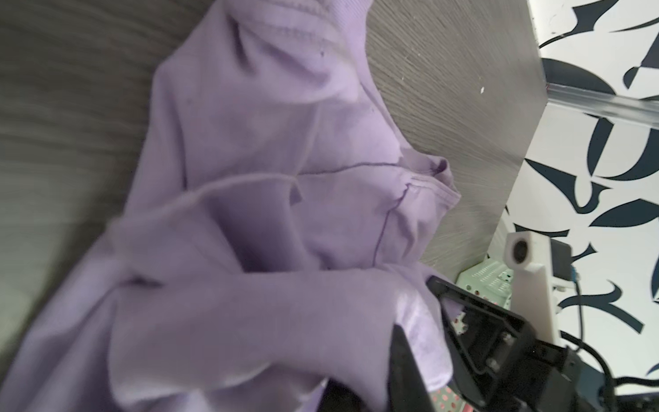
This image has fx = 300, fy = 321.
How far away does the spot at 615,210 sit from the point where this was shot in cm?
52.5 cm

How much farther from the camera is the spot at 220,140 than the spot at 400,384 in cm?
3.6 cm

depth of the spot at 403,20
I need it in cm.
16.4 cm

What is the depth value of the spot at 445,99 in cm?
23.8 cm

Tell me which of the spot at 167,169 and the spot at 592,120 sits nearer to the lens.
the spot at 167,169

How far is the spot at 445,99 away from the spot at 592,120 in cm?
55.0 cm

